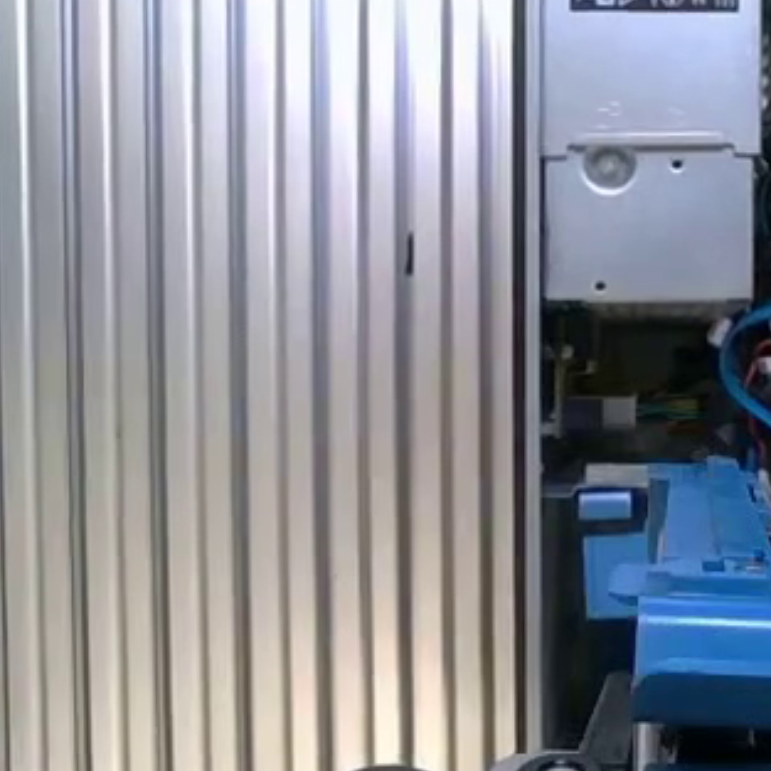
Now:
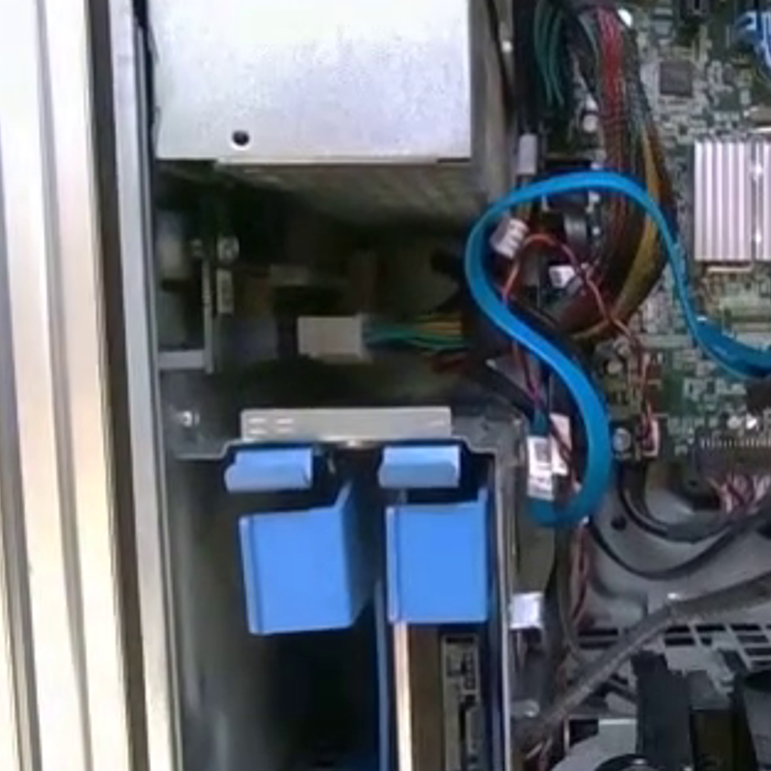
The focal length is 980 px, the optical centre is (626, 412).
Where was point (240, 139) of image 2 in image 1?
[599, 286]
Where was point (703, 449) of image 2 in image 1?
out of view
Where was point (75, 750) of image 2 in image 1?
[365, 724]
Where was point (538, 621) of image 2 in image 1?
hidden
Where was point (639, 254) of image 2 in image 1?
out of view
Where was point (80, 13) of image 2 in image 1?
[393, 160]
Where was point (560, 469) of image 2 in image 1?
out of view
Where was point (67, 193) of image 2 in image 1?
[379, 294]
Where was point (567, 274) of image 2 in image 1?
out of view
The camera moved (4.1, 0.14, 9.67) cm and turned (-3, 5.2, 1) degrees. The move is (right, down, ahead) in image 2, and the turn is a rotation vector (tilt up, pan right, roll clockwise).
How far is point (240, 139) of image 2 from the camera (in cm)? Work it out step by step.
In image 1: (599, 286)
Lens distortion: small
With the camera's turn undone = (599, 286) rotated by (3, -5.2, -1) degrees = (506, 234)
Parallax in x = 506 − 240 = 266 px
Pixels from centre = 506 − 626 = -120 px
Depth = (focal length × move right − pixels from centre × move ahead) / parallax = (980 × 4.1 − (-120) × 9.67) / 266 = (4018 − (-1160.4)) / 266 = 5178.4 / 266 = 19.5 cm
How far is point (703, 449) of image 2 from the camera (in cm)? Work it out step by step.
In image 1: out of view, so can't triangulate
Depth ≈ 34.7 cm
